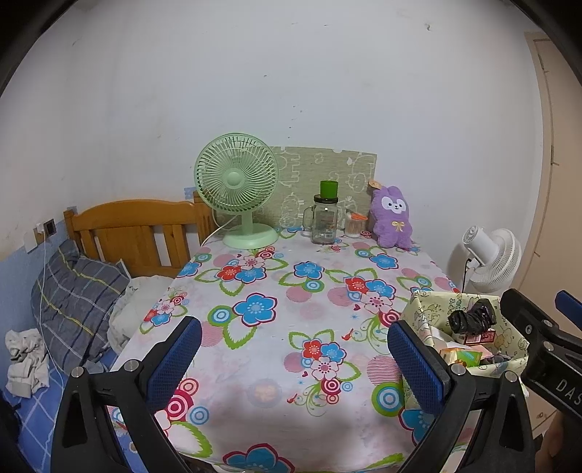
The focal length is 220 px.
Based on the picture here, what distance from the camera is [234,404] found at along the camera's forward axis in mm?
233

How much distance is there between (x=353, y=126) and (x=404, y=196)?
1.023 ft

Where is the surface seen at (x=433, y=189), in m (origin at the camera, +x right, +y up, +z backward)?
(0.534, 0.246, -0.711)

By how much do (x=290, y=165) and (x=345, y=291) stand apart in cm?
45.9

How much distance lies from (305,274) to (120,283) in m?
0.774

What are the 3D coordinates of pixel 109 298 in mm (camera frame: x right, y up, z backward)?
(-707, -169, -634)

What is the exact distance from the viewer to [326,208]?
2.052 ft

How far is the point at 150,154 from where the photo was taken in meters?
0.661

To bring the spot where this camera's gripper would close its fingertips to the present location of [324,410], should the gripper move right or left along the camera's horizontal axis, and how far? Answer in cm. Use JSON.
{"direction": "right", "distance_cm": 3.9}

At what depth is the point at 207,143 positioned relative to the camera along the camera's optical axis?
0.659m

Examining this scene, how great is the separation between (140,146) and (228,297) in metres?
0.712

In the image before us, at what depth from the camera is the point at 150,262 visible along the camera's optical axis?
837 mm

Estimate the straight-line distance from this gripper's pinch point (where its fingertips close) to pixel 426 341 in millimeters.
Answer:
188

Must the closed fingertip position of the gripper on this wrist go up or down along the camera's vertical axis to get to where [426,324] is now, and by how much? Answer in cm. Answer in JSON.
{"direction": "down", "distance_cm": 5.2}

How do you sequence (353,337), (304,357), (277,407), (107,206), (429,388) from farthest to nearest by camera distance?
(107,206) > (353,337) > (304,357) > (277,407) > (429,388)

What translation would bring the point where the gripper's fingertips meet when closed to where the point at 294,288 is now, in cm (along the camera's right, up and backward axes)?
(0.2, -3.7, -33.7)

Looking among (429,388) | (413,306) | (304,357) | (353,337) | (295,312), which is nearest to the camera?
(429,388)

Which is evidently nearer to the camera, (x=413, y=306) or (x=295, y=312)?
(x=413, y=306)

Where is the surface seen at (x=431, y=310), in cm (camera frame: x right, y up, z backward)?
(21.7, -8.9, -29.8)

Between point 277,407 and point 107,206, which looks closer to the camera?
point 277,407

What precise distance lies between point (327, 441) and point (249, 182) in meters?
0.524

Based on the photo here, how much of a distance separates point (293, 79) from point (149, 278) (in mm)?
796

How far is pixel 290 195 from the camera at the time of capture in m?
0.747

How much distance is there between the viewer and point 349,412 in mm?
224

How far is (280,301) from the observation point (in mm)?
429

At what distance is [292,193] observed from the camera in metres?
0.744

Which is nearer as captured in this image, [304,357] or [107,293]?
[304,357]
